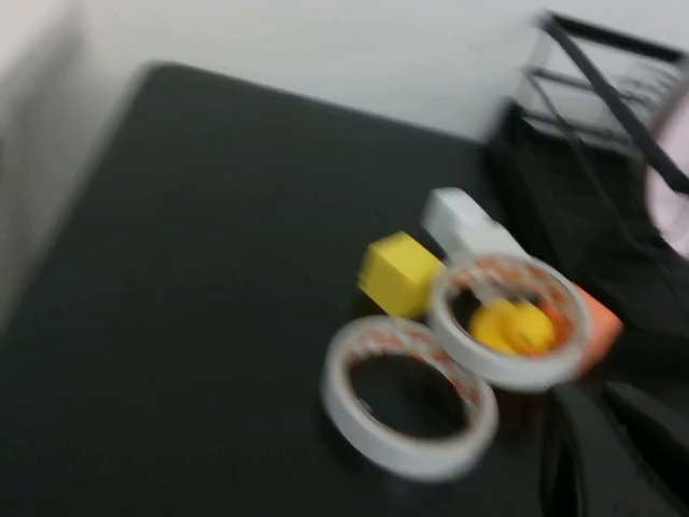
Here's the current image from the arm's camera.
estimated depth of the rack at <603, 96> ... 19.5 inches
viewer distance to the plate at <670, 205> ... 21.4 inches
the point at <596, 386> observed depth ... 16.9 inches
how much farther the point at <321, 50> is than the point at <669, 360> ... 7.1 inches
range to the point at <156, 338> ... 14.5 inches
viewer distance to the point at <361, 340> ... 15.3 inches
camera-to-point at <122, 129> distance ... 20.7 inches
the point at <18, 154> camera depth ... 28.0 inches
